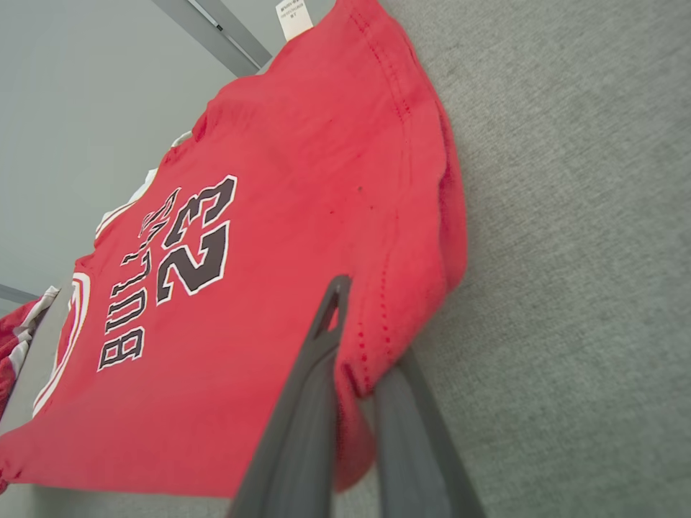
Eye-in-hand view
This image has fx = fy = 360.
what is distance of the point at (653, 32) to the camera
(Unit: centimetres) approx. 12 centimetres
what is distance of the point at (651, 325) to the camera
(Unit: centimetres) approx. 9 centimetres
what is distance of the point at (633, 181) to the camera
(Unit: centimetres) approx. 10 centimetres
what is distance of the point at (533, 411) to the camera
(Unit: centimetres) approx. 10 centimetres
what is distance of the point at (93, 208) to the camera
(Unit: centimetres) approx. 84 centimetres
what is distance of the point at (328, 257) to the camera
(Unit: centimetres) approx. 15 centimetres
